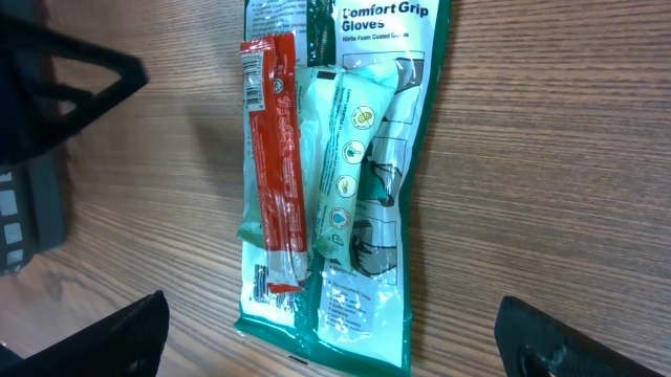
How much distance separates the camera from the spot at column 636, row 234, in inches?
Around 6.4 inches

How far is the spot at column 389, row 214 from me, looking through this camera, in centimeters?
Around 19.3 centimeters

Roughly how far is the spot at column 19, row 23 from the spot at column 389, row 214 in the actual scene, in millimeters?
Around 195 millimeters

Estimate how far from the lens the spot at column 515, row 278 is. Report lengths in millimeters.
Around 189 millimeters

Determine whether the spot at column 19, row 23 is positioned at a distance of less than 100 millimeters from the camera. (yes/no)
No

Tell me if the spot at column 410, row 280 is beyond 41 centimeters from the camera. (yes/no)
No

